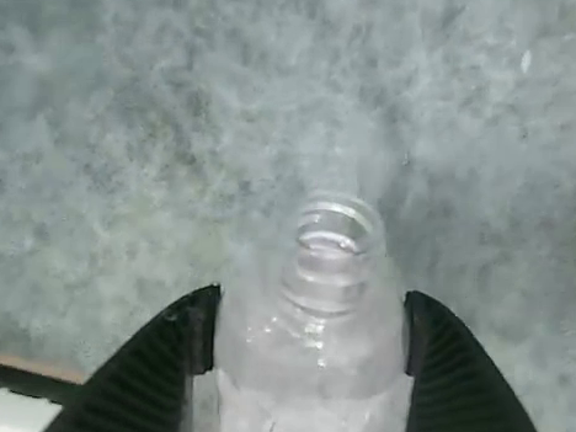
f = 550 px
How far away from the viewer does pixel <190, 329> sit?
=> The depth is 4.6 in.
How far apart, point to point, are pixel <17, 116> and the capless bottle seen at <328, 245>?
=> Roughly 3.1 in.
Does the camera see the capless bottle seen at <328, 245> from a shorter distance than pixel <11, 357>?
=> Yes.
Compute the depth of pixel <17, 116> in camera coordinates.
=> I'd say 5.3 in.
